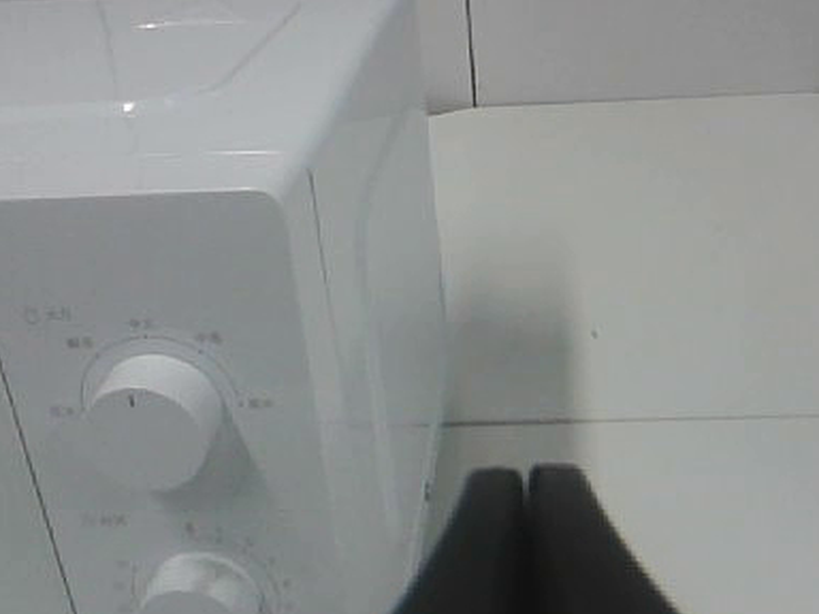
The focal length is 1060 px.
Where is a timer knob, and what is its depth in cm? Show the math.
Location: (156, 410)
Edges: (124, 485), (178, 359)
Size in the image = sqrt((178 - 124)^2 + (485 - 359)^2) = 137 px
Real size: about 4.0 cm
Depth = focal length * real size / size in the image = 1060 * 4.0 / 137 = 30.9 cm
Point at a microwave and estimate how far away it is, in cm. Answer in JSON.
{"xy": [133, 299], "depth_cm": 29.8}
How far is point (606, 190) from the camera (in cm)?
90.1
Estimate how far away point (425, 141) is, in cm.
55.6
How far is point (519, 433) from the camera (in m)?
0.600
